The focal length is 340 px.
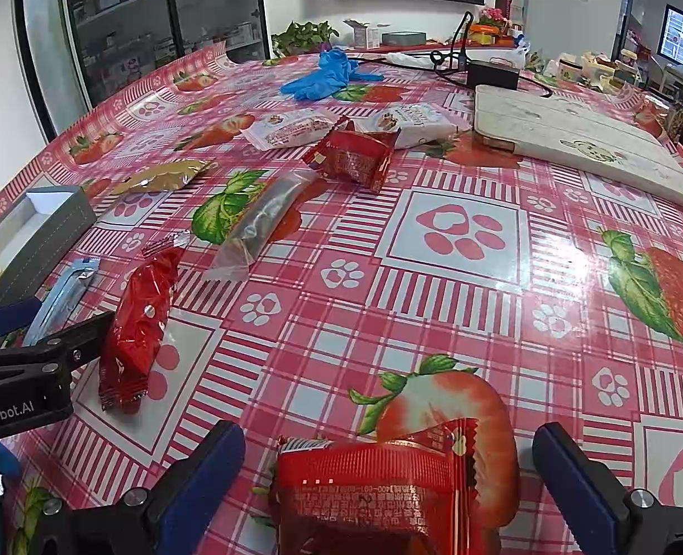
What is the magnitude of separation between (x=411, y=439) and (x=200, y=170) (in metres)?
0.253

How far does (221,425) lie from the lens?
0.098 meters

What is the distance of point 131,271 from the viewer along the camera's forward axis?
189 mm

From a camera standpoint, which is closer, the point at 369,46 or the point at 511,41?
the point at 369,46

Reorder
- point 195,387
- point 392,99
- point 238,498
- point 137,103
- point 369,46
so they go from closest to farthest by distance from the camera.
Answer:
point 238,498 < point 195,387 < point 392,99 < point 137,103 < point 369,46

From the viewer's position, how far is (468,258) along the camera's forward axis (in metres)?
0.160

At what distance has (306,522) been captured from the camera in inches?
2.75

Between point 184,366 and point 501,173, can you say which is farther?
point 501,173

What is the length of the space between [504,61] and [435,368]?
3635 mm

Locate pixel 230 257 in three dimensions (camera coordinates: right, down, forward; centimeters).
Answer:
(-5.4, -1.1, 16.3)

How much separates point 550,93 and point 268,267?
0.488 m

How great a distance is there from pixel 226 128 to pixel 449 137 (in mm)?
225

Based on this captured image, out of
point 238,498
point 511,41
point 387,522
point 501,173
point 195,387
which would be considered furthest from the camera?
point 511,41

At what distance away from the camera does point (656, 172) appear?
0.210 m

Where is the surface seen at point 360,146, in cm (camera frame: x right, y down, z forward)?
(1.0, -8.1, 20.2)

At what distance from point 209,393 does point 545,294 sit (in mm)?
154

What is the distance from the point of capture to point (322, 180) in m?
0.225

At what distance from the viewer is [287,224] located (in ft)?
0.634

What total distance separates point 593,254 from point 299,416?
0.173m

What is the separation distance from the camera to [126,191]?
0.249 metres

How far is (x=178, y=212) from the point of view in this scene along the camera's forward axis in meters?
0.225

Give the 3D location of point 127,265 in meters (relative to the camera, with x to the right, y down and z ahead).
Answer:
(-0.139, -0.013, 0.194)

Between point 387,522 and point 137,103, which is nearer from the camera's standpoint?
point 387,522
